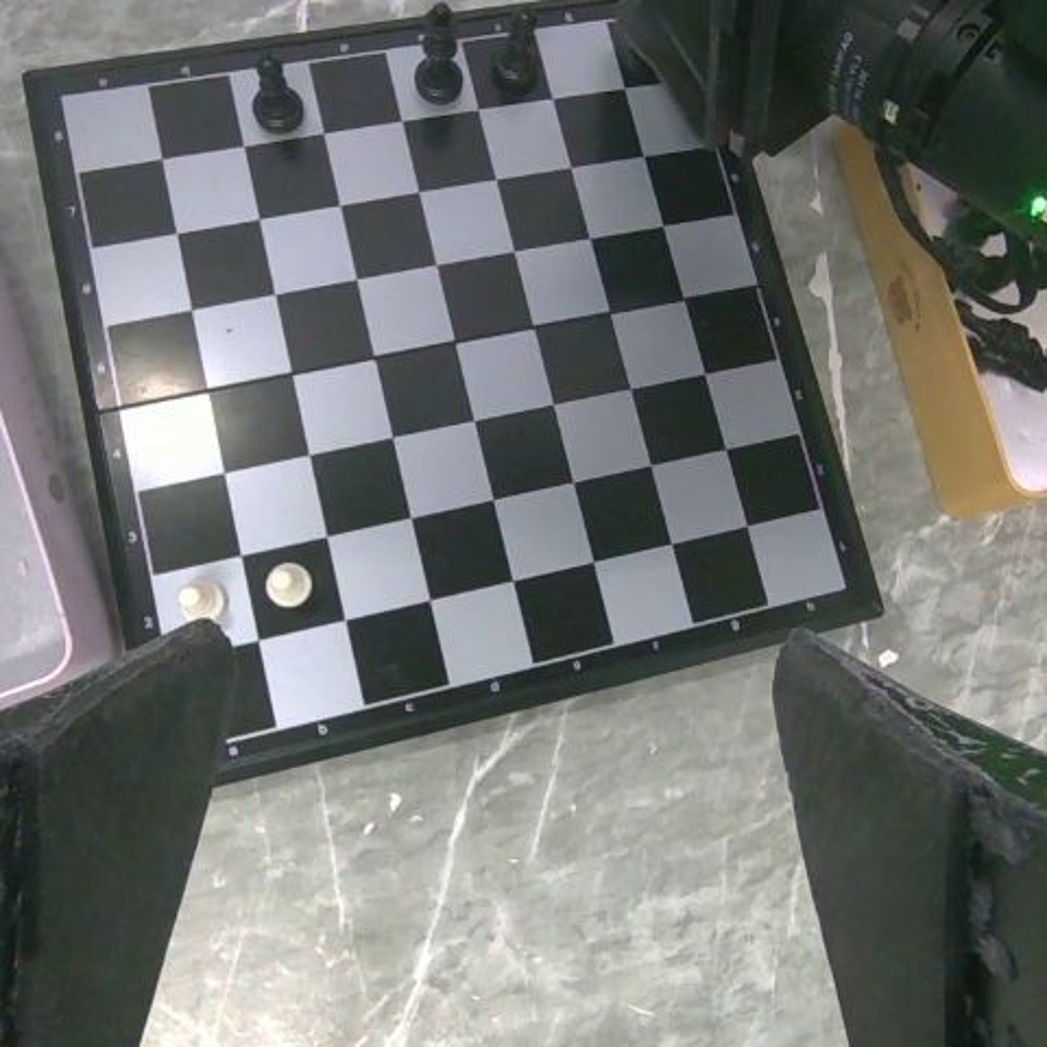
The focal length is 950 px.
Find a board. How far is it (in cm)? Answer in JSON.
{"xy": [448, 369], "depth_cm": 36.5}
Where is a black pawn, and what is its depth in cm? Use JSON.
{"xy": [273, 103], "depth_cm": 36.6}
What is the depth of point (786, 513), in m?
0.373
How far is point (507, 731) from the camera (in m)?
0.362
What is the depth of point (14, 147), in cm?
37.5
